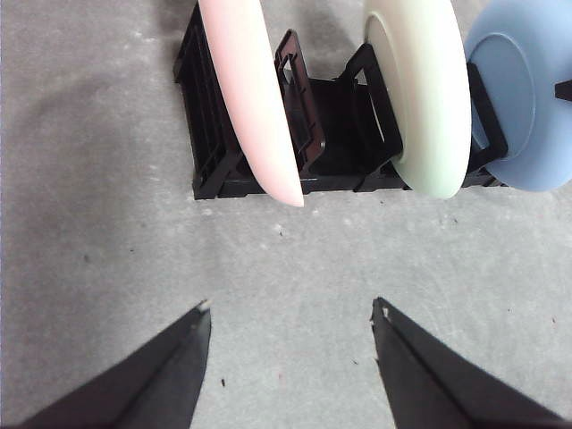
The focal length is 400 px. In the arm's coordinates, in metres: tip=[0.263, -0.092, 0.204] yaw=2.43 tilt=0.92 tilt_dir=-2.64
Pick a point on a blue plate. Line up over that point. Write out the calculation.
Blue plate: pixel (519, 42)
Spot straight below the gripper: (178, 377)
Offset right in the image ≈ 0.220 m
Offset up in the image ≈ 0.256 m
Image right, in the arm's axes = (cos(yaw), sin(yaw)) = (cos(2.43), sin(2.43)) = (-0.757, 0.653)
Image up, in the arm's axes = (-sin(yaw), cos(yaw)) = (-0.653, -0.757)
Move = offset right × image right + offset up × image up = 0.220 × (-0.757, 0.653) + 0.256 × (-0.653, -0.757) = (-0.334, -0.050) m
Goal = tip + move = (0.263, -0.092) + (-0.334, -0.050) = (-0.071, -0.142) m
Length of the move = √((-0.334)² + (-0.050)²) = 0.338 m
Already lined up (within 0.02 m)? 0.338 ≥ 0.02, so no
